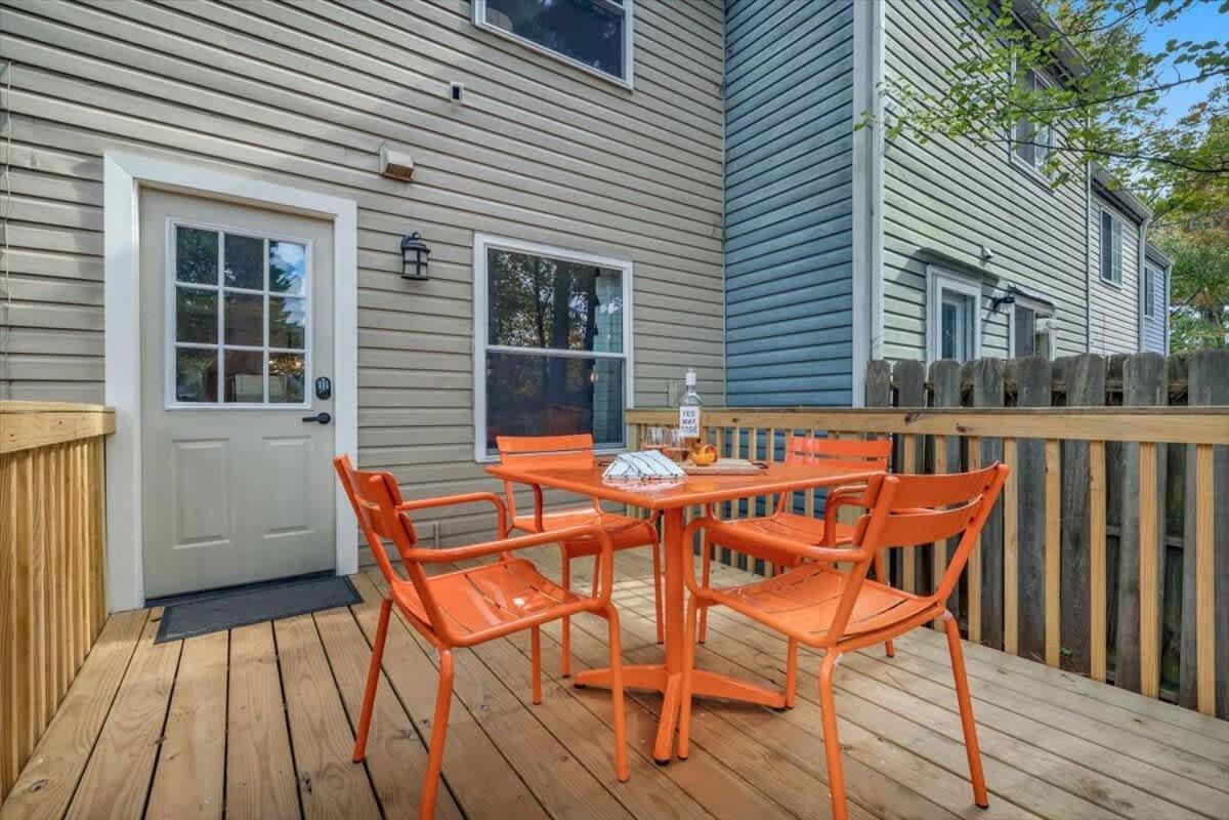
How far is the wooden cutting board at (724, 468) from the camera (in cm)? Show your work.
Edges: (682, 466), (767, 466)
Real size ≈ 27.7 cm
Apparent size = 767 - 682 = 85 px
Focal length ≈ 570 px
Distance from the camera = focal length × real size / apparent size = 570 × 27.7 / 85 = 185.8 cm
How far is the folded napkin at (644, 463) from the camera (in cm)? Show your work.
Edges: (603, 471), (684, 470)
Real size ≈ 24.0 cm
Apparent size = √((684 - 603)² + (471 - 470)²) = 81 px
Distance from the camera = focal length × real size / apparent size = 570 × 24.0 / 81 = 168.9 cm
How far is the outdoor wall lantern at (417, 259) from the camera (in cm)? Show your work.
Edges: (415, 231), (415, 280)
Real size ≈ 29.9 cm
Apparent size = 280 - 231 = 49 px
Distance from the camera = focal length × real size / apparent size = 570 × 29.9 / 49 = 347.8 cm
